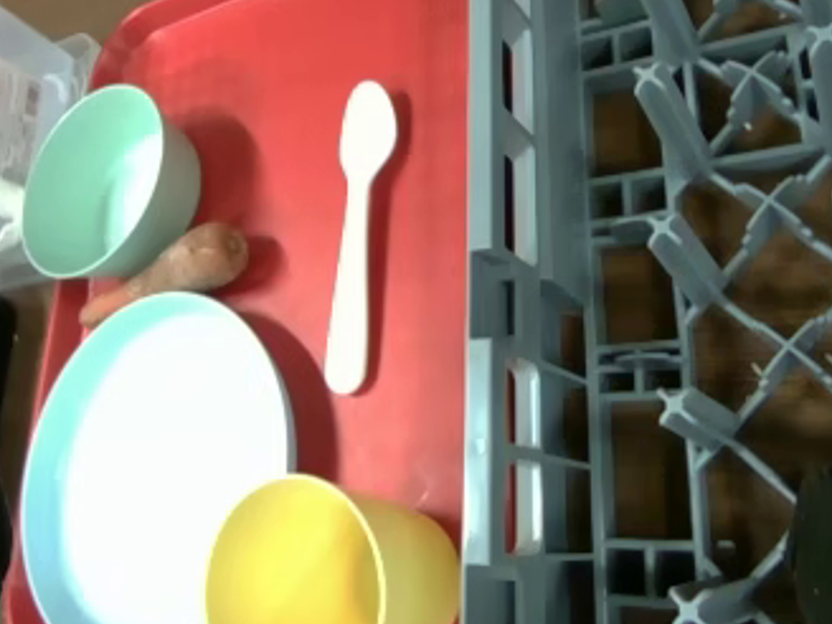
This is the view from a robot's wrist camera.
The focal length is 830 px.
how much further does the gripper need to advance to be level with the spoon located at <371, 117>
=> 33.8 cm
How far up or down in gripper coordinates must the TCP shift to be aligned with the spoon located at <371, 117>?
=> 6.7 cm down
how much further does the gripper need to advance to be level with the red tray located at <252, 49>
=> 43.1 cm
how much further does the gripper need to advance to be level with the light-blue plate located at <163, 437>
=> 27.1 cm
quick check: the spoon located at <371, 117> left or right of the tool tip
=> Left
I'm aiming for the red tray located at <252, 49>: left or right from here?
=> Left
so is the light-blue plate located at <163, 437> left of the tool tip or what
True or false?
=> True
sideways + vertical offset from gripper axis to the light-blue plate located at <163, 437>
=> 12.7 cm to the left, 22.2 cm down
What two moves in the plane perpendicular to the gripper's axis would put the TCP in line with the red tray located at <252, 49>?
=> 9.5 cm to the left, 5.3 cm down
